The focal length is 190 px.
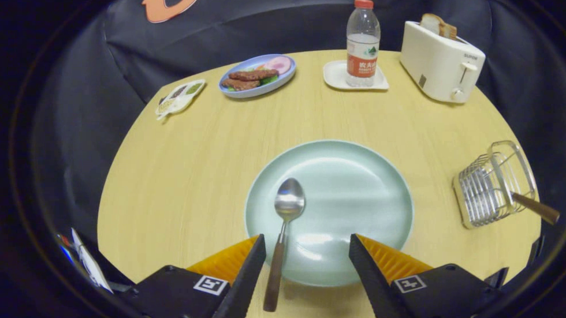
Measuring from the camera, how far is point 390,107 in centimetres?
30.5

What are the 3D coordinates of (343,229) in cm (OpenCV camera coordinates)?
(7.1, 9.9, 20.3)

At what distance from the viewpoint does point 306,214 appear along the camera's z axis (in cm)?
22.6

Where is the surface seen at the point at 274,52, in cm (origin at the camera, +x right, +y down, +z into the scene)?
(-4.8, -46.5, 59.9)

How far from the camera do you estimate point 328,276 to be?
0.542ft

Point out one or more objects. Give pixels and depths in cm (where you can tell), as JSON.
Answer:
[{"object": "brown handle", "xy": [537, 208]}, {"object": "wire cutlery holder", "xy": [488, 183]}, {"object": "water bottle", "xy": [362, 42]}, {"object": "pale green plate", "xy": [356, 178], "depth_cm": 23.6}, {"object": "table", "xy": [177, 178], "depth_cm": 31.9}, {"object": "spoon", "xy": [283, 229], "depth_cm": 21.2}]

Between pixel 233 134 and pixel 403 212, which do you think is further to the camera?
pixel 233 134

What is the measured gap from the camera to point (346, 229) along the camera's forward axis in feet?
0.660

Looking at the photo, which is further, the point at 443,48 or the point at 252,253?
the point at 443,48

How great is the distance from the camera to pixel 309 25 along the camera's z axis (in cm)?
48.8

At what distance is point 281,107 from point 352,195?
24.4 cm

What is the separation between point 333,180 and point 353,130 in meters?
0.115

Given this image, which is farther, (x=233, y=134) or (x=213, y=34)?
(x=213, y=34)

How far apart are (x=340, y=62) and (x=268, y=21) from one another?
35.3 cm

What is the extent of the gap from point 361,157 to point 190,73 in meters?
0.810

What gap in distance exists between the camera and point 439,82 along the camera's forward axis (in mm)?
235

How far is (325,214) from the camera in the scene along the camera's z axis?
220 mm

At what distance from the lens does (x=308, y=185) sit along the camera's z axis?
0.814 ft
